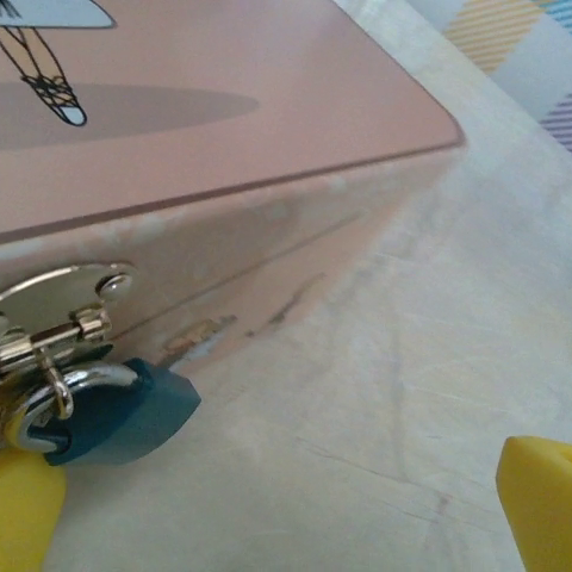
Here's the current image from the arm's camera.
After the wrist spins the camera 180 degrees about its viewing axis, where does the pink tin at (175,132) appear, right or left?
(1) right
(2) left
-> (1)
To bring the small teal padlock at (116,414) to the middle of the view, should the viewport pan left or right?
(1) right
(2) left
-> (2)
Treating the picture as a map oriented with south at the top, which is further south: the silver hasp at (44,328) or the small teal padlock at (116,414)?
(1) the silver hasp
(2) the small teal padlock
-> (1)
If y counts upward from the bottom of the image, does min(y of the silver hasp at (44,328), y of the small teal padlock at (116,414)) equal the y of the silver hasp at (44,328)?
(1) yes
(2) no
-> (2)
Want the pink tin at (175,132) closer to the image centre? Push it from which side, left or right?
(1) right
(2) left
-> (2)
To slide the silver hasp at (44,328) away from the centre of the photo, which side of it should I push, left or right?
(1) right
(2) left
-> (1)
